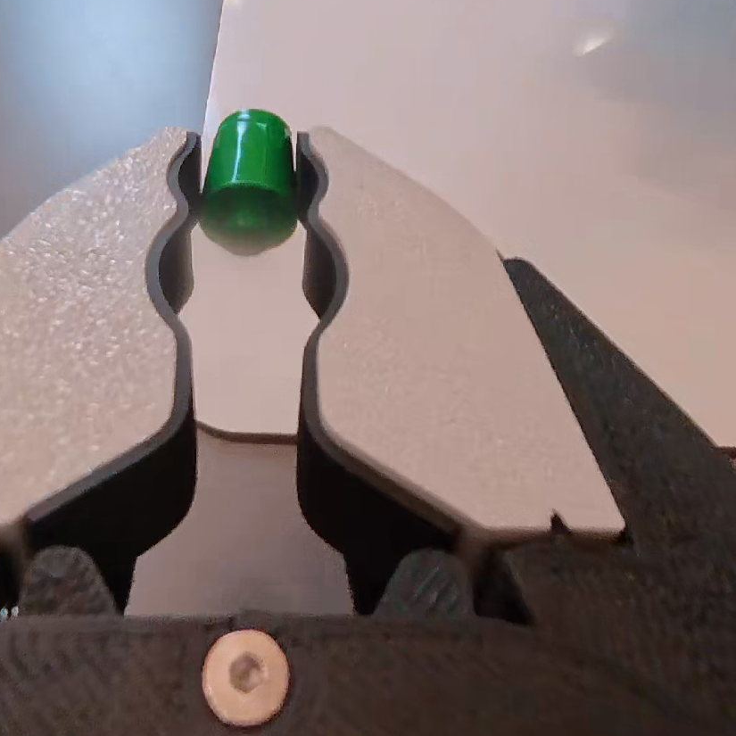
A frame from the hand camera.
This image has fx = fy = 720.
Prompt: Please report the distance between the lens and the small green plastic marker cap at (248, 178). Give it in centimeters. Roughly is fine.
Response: Somewhere near 12 cm.

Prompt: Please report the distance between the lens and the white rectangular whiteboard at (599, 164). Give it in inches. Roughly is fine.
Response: 10 in from the camera.

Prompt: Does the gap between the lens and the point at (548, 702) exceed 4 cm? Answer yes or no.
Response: Yes

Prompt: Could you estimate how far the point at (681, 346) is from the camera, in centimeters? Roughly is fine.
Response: The camera is 22 cm from the point at (681, 346).

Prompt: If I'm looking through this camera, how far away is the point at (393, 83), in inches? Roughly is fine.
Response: Looks like 11 in.

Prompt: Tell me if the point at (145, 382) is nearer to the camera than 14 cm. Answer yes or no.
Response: Yes

